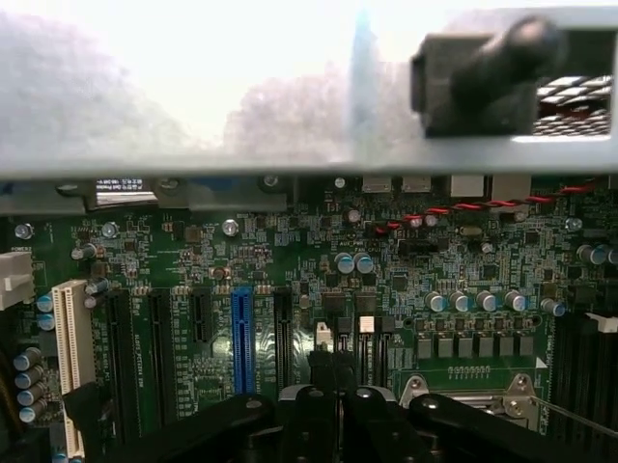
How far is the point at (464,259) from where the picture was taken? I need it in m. approx. 0.190 m
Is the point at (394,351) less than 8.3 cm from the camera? no
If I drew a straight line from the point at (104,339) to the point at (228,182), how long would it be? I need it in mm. approx. 160 mm
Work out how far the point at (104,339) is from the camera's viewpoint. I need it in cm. approx. 19.1 cm
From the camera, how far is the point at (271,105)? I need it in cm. approx. 3.4 cm
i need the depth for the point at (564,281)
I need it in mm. approx. 193 mm
